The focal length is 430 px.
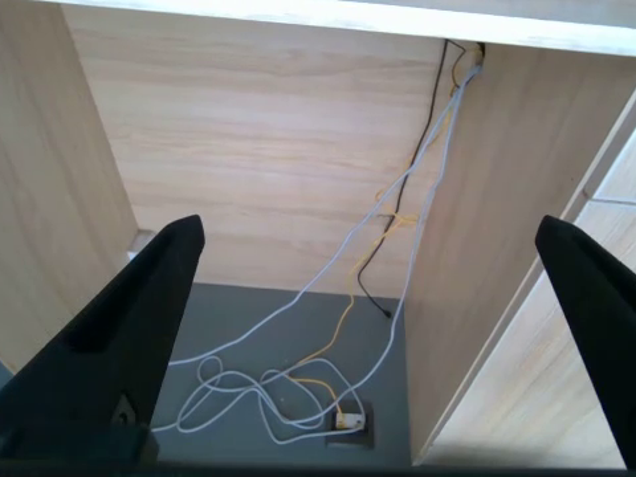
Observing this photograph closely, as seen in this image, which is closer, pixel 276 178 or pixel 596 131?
pixel 596 131

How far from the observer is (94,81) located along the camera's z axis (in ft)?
2.963

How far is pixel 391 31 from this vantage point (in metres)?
0.318

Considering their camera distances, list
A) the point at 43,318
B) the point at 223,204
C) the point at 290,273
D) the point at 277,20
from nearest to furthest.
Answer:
1. the point at 277,20
2. the point at 43,318
3. the point at 223,204
4. the point at 290,273

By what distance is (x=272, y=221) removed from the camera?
1.100 m

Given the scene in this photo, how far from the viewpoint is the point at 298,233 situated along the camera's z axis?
1116mm

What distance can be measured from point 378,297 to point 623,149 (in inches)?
36.08

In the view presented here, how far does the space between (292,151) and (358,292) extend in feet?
1.534

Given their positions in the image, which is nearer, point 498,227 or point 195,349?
point 498,227

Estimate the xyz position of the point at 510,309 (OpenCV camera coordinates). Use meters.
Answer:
(0.244, 0.090, 0.555)

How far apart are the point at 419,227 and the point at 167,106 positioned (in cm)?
60.2

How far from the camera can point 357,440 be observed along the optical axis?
101.2 centimetres

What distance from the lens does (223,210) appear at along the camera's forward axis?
108.9 cm

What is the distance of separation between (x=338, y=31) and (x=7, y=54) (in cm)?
51.5

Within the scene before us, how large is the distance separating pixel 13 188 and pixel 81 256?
222 mm

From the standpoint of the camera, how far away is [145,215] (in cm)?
112.7

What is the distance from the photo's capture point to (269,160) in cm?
98.1

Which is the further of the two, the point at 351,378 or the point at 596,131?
the point at 351,378

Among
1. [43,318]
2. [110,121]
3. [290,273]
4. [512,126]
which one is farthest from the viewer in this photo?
[290,273]

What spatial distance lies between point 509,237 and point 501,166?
11.0 centimetres

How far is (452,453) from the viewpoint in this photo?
84.9 centimetres

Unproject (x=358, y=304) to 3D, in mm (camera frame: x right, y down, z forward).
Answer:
(114, 184, 1236)

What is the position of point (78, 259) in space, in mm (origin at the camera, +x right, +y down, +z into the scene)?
(-475, 42, 929)
